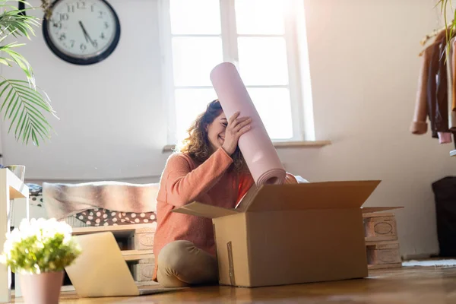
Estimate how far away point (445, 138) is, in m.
3.160
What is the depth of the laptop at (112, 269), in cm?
160.2
